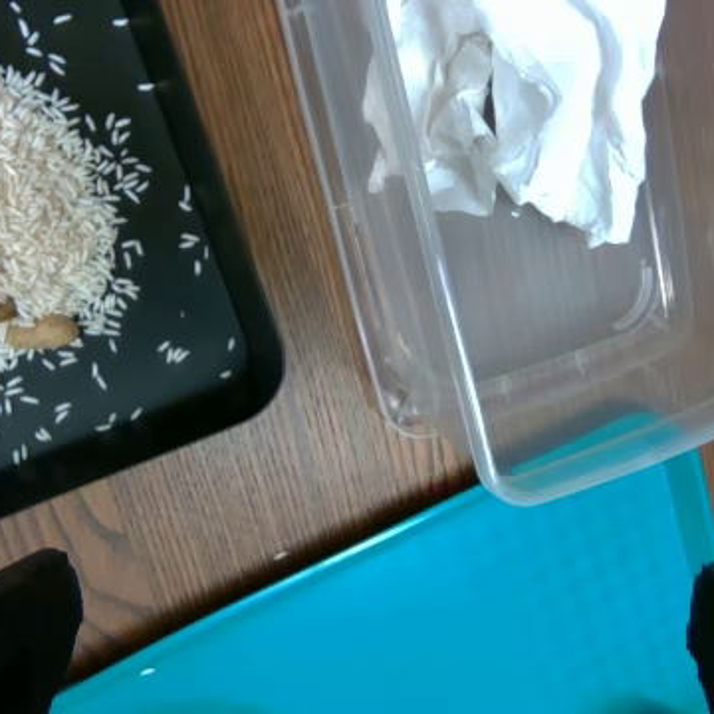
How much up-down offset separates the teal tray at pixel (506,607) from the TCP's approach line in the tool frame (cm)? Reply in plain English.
The gripper-frame vertical offset from the gripper line to the teal tray at pixel (506,607) comes out to 20.7 cm down.
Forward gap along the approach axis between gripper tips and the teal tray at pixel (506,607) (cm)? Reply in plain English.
Along where the gripper points, the separation between its tips and the teal tray at pixel (506,607) is 18.8 cm.
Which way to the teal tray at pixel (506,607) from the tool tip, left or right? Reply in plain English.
With respect to the fingers, the teal tray at pixel (506,607) is located on the right.
